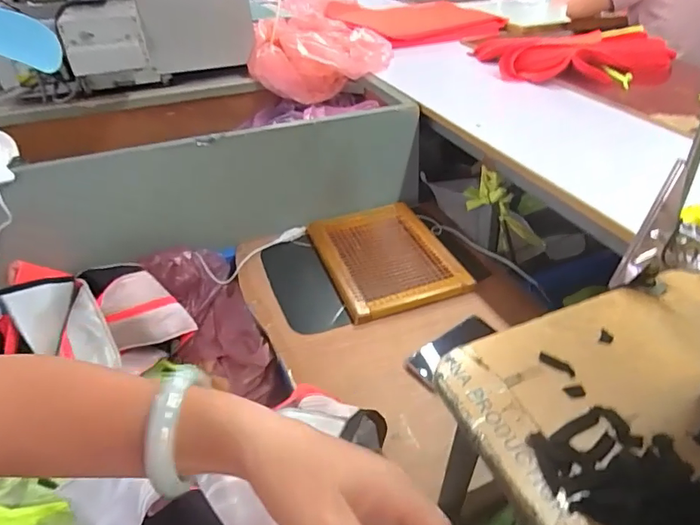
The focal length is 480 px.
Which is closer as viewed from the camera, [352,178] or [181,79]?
[352,178]

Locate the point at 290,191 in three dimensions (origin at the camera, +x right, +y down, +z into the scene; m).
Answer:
(-0.128, -0.154, 1.060)

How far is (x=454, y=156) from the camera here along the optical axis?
1570 millimetres

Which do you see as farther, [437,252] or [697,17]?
[697,17]

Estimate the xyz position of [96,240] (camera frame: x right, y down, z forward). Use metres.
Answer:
(-0.486, -0.043, 0.972)

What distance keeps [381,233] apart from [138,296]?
0.471 meters

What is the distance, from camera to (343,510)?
0.247 m

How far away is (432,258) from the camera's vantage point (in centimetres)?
95.9

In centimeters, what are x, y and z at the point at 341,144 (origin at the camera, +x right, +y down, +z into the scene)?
(-1.6, -25.4, 103.8)

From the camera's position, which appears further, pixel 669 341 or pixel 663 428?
pixel 669 341

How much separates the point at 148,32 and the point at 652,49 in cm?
122.6

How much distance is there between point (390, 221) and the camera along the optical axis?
1.053 m

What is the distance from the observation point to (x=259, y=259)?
3.328 feet

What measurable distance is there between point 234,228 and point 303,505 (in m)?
0.871

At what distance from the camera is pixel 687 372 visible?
0.404 metres

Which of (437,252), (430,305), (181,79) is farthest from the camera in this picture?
(181,79)

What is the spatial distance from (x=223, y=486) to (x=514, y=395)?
0.859 feet

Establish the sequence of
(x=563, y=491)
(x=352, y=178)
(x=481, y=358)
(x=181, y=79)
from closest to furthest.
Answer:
(x=563, y=491) → (x=481, y=358) → (x=352, y=178) → (x=181, y=79)

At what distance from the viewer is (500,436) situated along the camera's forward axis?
1.242ft

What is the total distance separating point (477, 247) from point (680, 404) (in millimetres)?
625

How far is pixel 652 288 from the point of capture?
501mm

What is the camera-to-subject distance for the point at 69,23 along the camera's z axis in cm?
97.2

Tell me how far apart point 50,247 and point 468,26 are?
1335mm
